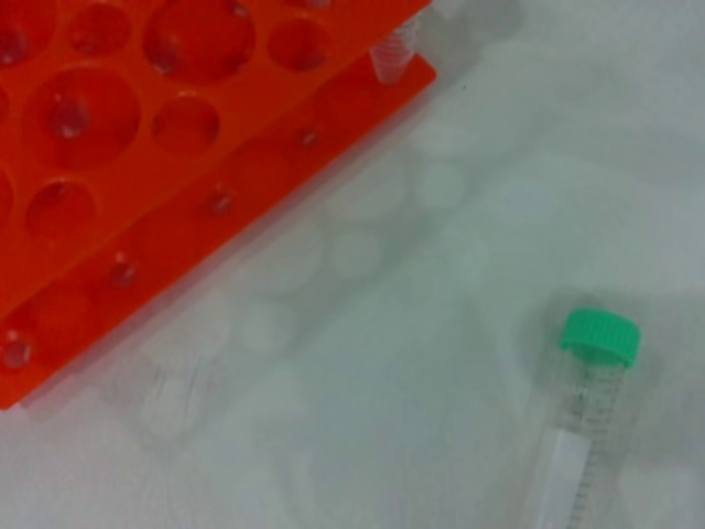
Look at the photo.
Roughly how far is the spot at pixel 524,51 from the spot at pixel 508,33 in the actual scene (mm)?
9
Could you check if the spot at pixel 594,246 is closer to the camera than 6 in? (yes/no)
No.
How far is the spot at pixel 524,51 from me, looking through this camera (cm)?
22.8
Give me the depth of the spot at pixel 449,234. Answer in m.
0.206
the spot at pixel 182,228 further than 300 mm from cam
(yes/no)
No.
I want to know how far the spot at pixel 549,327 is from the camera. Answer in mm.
198
